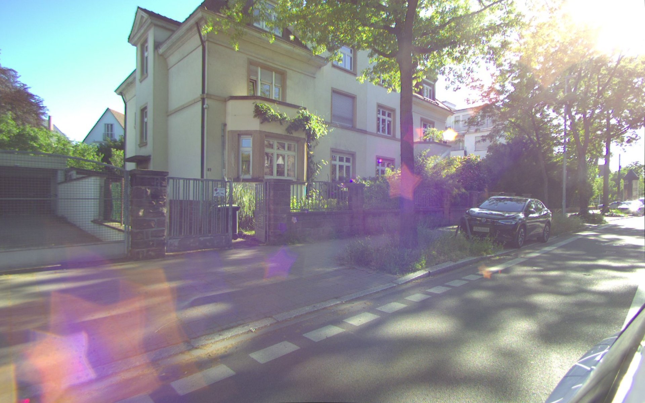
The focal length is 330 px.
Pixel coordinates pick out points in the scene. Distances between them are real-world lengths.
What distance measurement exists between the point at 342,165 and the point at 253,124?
721 cm

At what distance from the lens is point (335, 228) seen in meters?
10.9

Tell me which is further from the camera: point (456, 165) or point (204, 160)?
point (456, 165)

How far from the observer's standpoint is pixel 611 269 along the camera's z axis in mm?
7247

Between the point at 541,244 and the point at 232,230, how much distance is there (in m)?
10.3

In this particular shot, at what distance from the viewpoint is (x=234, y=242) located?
9672mm

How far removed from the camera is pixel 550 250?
9.85 m

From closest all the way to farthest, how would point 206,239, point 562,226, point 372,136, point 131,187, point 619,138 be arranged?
point 131,187 → point 206,239 → point 562,226 → point 372,136 → point 619,138

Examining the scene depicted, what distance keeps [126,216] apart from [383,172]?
1704 cm

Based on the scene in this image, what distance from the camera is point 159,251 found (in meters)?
7.15

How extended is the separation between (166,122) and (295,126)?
6655 millimetres

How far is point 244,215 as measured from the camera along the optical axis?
11818 mm

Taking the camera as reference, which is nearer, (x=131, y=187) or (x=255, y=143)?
(x=131, y=187)

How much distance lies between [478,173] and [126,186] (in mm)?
23058

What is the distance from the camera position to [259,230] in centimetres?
998

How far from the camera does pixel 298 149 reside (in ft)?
48.6

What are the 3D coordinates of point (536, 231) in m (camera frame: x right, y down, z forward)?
(7.56, 1.14, 11.55)

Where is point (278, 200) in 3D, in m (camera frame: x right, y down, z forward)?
(-1.10, 0.07, 9.29)

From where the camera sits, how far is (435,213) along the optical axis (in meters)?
15.4

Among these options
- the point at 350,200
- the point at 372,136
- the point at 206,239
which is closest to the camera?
the point at 206,239

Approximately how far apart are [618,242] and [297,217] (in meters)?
11.5

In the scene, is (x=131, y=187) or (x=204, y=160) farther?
(x=204, y=160)

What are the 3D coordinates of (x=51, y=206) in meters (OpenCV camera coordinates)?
(-14.71, 0.47, 18.40)
